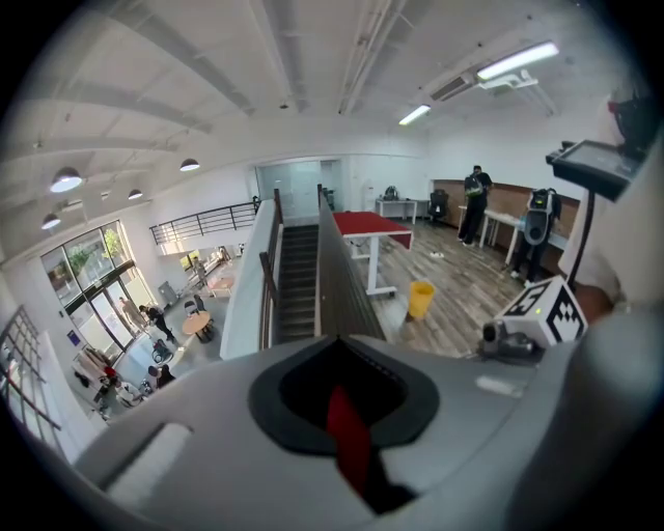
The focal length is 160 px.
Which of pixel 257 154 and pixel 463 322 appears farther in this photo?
pixel 257 154

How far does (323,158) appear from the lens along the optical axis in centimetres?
438.4

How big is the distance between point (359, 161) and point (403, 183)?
57.61 inches

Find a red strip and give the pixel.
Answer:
(349, 429)

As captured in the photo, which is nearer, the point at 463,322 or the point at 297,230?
the point at 463,322

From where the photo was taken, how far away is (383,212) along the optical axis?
4379 mm

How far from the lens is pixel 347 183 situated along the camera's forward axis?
449.8 cm

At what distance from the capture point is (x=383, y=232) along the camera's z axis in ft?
3.633

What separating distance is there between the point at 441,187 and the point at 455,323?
4.230 metres

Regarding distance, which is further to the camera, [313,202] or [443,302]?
[313,202]

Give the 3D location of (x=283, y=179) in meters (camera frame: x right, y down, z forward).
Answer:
(-1.666, -2.779, 4.838)

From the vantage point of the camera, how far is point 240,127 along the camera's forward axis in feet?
10.169

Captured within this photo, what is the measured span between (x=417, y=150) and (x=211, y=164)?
6.082 m

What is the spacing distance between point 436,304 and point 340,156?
441.6cm

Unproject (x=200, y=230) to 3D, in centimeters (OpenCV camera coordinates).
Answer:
(-414.0, -96.2, 399.9)

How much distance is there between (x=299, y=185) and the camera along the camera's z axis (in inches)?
195.32

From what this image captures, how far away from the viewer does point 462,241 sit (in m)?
2.619

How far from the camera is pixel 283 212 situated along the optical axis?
5.217 metres
